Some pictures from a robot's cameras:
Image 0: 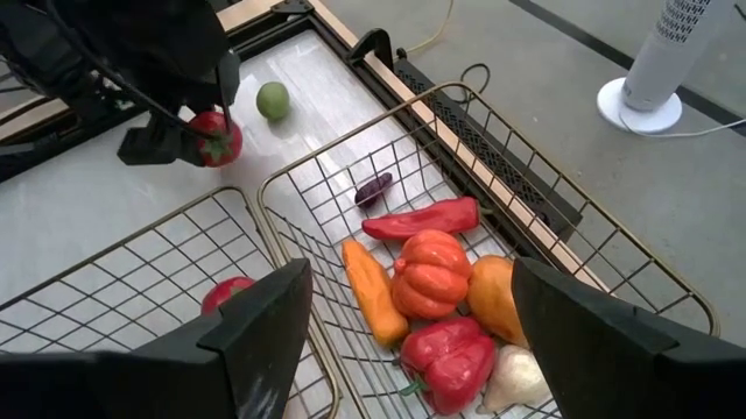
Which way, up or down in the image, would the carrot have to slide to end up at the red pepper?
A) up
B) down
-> B
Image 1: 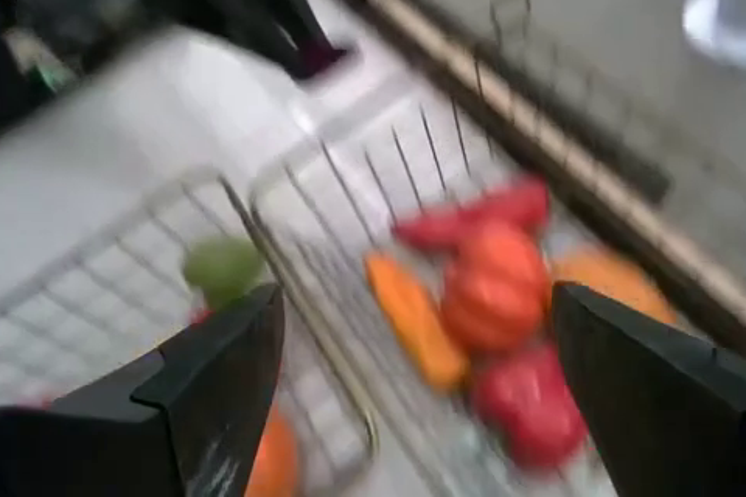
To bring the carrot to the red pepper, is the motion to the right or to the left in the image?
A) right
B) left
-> A
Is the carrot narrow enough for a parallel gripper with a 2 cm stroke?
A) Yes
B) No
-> B
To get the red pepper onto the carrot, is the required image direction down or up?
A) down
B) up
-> B
